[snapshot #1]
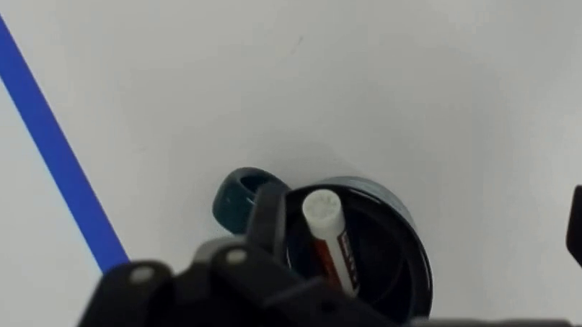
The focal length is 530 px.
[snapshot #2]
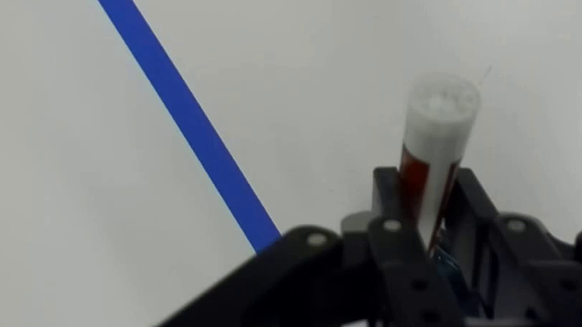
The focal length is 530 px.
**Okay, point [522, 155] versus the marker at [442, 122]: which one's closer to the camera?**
the marker at [442, 122]

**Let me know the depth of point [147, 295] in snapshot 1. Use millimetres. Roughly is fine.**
103 millimetres

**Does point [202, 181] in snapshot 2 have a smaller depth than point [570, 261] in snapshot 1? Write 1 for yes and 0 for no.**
0

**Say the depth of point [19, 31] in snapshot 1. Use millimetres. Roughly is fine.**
398 millimetres

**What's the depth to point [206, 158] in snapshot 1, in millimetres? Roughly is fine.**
374 millimetres

